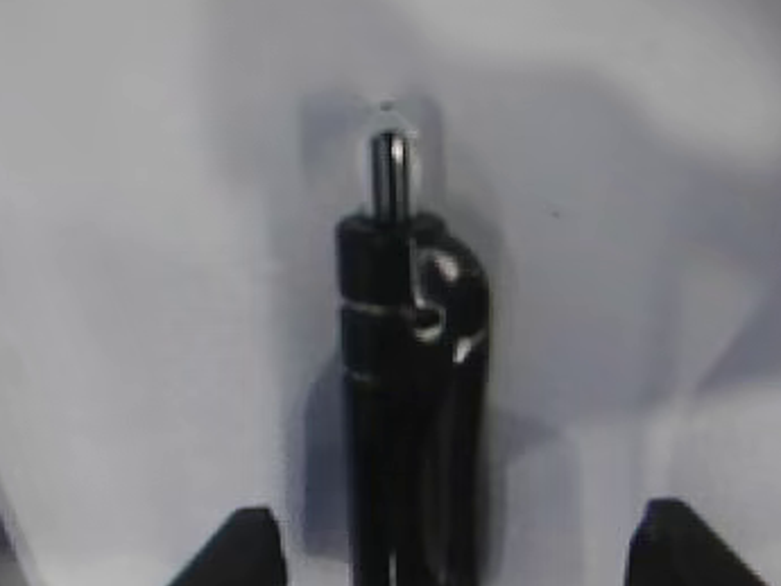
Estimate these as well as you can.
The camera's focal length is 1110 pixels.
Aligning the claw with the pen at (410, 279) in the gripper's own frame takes 0.1in left and 1.1in up.
